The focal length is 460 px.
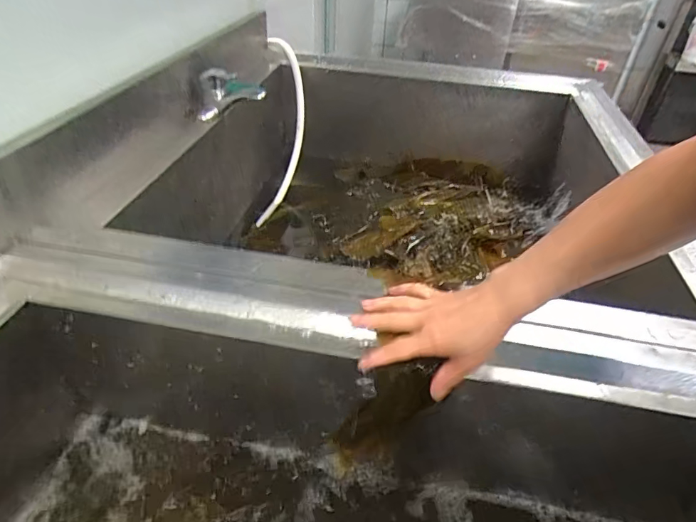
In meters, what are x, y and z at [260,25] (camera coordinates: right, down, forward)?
(-0.232, -0.625, 1.212)

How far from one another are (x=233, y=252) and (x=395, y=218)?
637 millimetres

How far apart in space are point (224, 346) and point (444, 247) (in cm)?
70.0

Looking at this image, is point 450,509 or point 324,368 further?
point 450,509

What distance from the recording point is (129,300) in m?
0.53

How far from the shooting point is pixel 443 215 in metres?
1.17

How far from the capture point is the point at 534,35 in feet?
7.46

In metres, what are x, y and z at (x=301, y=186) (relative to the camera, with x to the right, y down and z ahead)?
(-0.132, -0.211, 1.297)

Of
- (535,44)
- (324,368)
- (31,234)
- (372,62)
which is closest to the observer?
(324,368)

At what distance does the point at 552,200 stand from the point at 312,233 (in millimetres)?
565

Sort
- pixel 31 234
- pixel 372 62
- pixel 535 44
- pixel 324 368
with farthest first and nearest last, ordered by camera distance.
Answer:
1. pixel 535 44
2. pixel 372 62
3. pixel 31 234
4. pixel 324 368

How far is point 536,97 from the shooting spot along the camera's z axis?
4.058 feet

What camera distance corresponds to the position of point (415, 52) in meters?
2.39

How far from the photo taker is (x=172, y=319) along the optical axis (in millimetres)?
500

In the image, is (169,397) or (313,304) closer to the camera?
(313,304)

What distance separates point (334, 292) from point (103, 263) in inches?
10.97

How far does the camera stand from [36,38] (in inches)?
48.32

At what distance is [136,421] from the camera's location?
0.65m

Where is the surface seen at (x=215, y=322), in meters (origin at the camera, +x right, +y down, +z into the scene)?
(-0.145, 0.068, 0.502)

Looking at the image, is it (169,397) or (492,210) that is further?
(492,210)

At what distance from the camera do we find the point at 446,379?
45.3 centimetres

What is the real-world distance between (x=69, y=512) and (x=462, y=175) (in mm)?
1168

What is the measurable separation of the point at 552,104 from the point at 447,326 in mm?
1024
